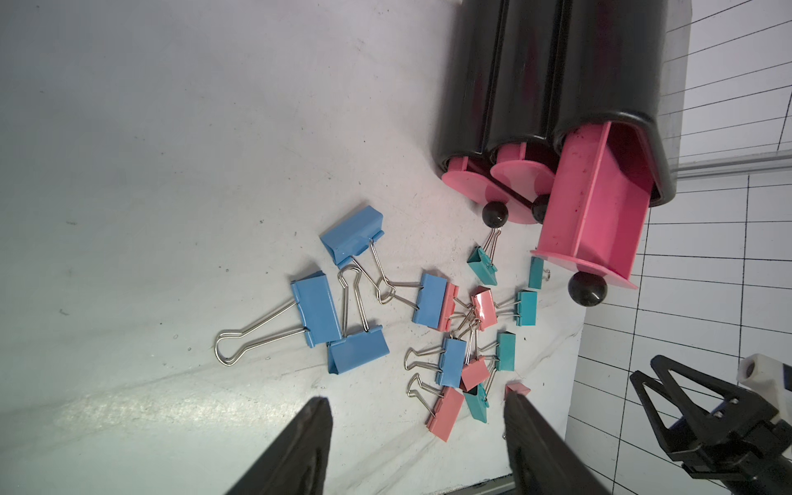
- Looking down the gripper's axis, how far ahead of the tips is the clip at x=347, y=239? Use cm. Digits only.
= 13.9
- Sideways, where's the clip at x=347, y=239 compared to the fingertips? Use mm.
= left 47
